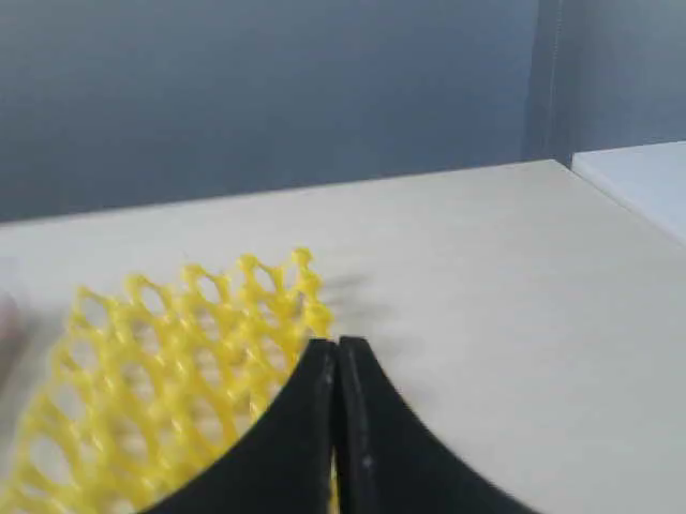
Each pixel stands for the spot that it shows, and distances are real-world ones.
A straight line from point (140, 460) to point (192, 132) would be 26.3 inches long.
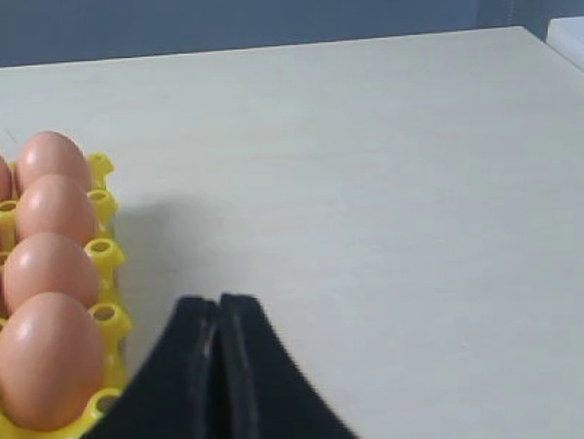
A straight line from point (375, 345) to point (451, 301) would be 2.1 inches long.
